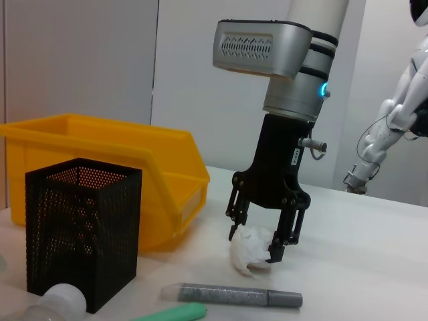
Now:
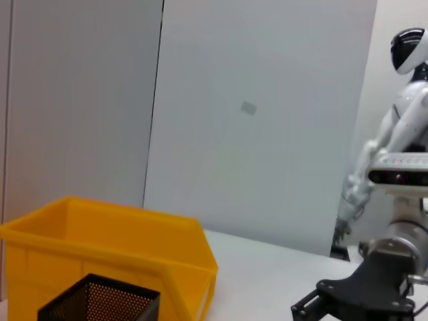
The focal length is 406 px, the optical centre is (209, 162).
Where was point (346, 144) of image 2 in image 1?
[347, 75]
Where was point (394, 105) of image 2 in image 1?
[412, 59]
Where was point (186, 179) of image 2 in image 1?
[190, 117]
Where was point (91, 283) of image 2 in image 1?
[81, 167]
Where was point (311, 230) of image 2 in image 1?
[312, 164]
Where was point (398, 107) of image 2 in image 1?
[416, 60]
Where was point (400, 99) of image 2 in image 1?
[419, 52]
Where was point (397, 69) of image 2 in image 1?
[416, 20]
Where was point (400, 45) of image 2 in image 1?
out of view
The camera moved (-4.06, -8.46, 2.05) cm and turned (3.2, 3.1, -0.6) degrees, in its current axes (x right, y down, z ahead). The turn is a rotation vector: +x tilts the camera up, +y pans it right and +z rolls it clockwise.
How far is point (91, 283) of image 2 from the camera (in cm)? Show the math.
Match in image 1: (81, 167)
Lens distortion: small
With the camera's turn undone = (81, 167) rotated by (-3.2, -3.1, 0.6) degrees = (56, 189)
Disparity in y = 189 - 283 = -94 px
Pixels from centre = 189 - 162 = 27 px
Depth = (focal length × move down - pixels from centre × move ahead) / disparity = (406 × (-8.46) - 27 × 2.05) / (-94) = (-3434.76 - 55.35) / (-94) = -3490.11 / (-94) = 37.1 cm
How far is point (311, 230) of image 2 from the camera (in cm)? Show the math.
Match in image 1: (312, 164)
Lens distortion: small
With the camera's turn undone = (312, 164) rotated by (-3.2, -3.1, 0.6) degrees = (289, 188)
Disparity in y = 188 - 230 = -42 px
Pixels from centre = 188 - 162 = 26 px
Depth = (focal length × move down - pixels from centre × move ahead) / disparity = (406 × (-8.46) - 26 × 2.05) / (-42) = (-3434.76 - 53.3) / (-42) = -3488.06 / (-42) = 83.0 cm
